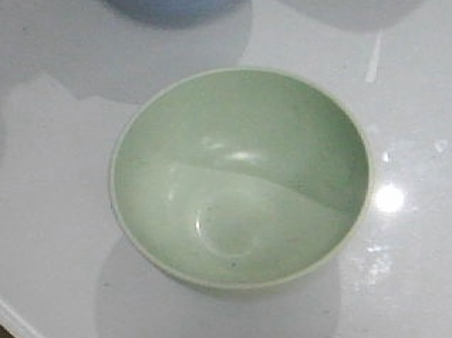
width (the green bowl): 130 millimetres.
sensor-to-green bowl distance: 421 millimetres.
